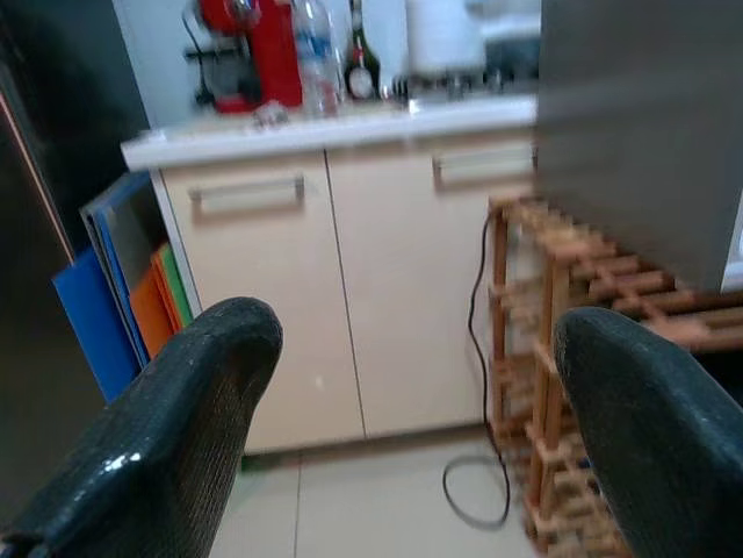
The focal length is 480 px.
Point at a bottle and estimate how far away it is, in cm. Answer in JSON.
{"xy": [310, 20], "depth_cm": 78.0}
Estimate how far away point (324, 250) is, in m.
0.870
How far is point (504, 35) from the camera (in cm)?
101.9
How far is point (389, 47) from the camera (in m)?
1.219
